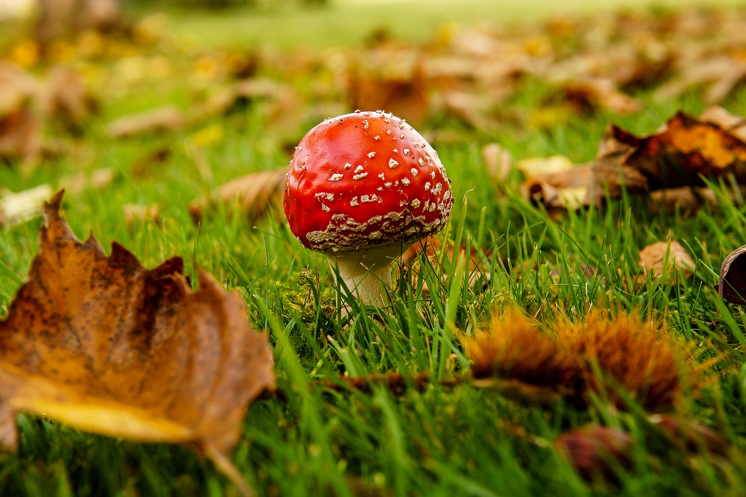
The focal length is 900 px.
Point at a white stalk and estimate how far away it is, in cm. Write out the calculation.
Location: (367, 272)
Opposite edges: (333, 267), (390, 274)
Apparent size = sqrt((390 - 333)^2 + (274 - 267)^2) = 57 px
Physical size ≈ 2.4 cm
Distance = focal length * physical size / apparent size = 900 * 2.4 / 57 = 37.9 cm
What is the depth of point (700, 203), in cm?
41.7
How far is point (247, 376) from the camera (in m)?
0.26
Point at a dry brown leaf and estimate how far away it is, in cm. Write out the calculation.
Location: (245, 194)
Opposite edges: (189, 210), (284, 183)
Apparent size = sqrt((284 - 189)^2 + (210 - 183)^2) = 99 px
Physical size ≈ 5.3 cm
Distance = focal length * physical size / apparent size = 900 * 5.3 / 99 = 48.2 cm
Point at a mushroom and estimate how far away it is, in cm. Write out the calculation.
Location: (365, 196)
Opposite edges: (362, 302), (368, 112)
Apparent size = sqrt((368 - 362)^2 + (302 - 112)^2) = 190 px
Physical size ≈ 7.1 cm
Distance = focal length * physical size / apparent size = 900 * 7.1 / 190 = 33.6 cm
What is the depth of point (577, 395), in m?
0.27
